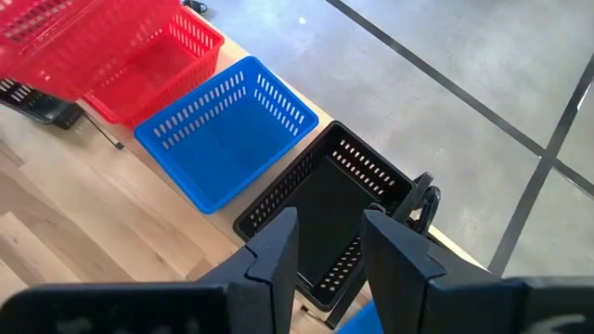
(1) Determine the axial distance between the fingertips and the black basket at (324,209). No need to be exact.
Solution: Around 21 cm forward.
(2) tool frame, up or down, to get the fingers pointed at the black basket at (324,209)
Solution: The gripper should go down.
